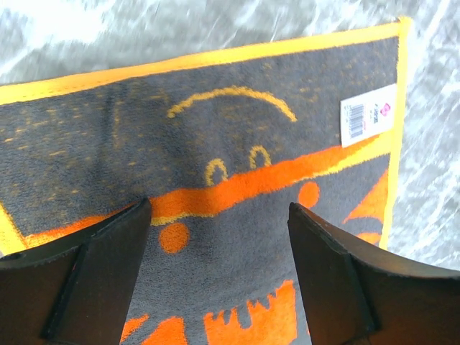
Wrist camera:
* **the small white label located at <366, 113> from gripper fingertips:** 12.0 centimetres
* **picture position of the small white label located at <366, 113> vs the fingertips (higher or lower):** higher
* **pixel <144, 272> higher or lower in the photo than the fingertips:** lower
